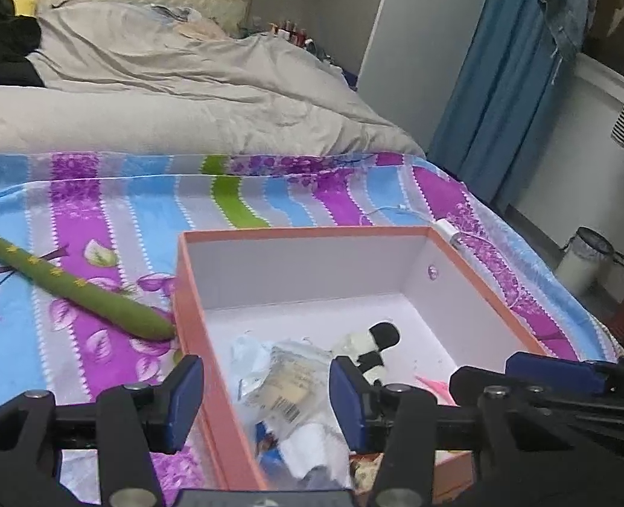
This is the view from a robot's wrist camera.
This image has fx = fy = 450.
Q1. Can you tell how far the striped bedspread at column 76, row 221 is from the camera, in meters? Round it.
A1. around 0.57 m

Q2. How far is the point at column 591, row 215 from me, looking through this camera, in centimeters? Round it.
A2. around 201 cm

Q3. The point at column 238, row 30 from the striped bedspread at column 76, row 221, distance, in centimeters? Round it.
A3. around 166 cm

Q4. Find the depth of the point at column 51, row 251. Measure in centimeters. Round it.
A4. around 52 cm

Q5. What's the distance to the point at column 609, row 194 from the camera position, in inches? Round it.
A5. around 75 in

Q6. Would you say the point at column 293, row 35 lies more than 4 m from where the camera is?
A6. no

